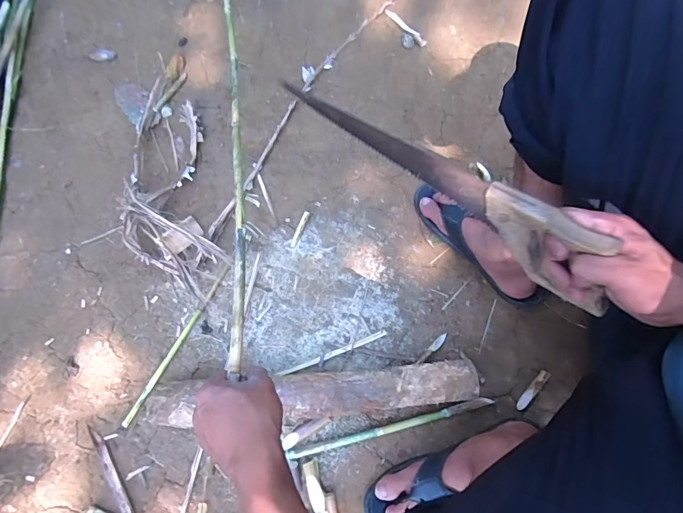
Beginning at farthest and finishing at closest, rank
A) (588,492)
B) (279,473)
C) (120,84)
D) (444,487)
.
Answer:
(120,84) → (444,487) → (588,492) → (279,473)

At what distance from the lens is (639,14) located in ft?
1.109

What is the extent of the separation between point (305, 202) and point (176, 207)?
0.831 feet

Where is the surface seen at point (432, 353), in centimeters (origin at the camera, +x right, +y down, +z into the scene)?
(15.1, 16.0, 66.5)

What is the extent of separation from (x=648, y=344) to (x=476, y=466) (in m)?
0.258

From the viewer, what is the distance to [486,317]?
0.689 m

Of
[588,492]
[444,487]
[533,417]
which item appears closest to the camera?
[588,492]

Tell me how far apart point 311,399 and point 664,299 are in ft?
1.474

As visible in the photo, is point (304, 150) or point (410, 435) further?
point (304, 150)

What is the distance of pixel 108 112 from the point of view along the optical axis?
0.855 m

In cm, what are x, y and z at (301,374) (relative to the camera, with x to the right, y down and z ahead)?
(-6.3, 18.3, 62.5)

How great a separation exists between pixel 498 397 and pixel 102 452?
2.087 ft

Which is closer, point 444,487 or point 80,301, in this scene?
point 444,487

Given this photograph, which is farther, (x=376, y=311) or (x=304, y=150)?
(x=304, y=150)

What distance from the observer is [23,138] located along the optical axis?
0.837 metres

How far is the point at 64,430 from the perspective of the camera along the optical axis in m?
0.656

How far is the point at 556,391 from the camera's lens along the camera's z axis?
0.632 meters

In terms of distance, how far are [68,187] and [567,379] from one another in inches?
38.54

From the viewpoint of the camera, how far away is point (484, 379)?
0.651 metres

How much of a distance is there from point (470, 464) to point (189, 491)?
1.396 ft

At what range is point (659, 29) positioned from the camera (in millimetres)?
337

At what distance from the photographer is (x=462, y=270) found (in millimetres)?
718

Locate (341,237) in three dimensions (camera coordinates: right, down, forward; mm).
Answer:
(-1, -35, 743)
